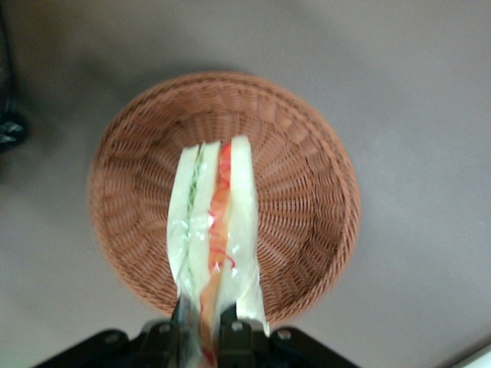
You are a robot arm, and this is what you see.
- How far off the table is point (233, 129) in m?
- 0.018 metres.
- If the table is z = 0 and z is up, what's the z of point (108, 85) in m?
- 0.000 metres.
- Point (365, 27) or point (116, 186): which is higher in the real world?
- Point (116, 186).
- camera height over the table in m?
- 0.350 metres.
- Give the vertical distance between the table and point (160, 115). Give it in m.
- 0.038 metres.
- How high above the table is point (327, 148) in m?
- 0.058 metres.
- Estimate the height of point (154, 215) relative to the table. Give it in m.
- 0.019 metres.
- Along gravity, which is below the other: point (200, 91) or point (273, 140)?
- Point (273, 140).
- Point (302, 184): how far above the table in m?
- 0.015 metres.
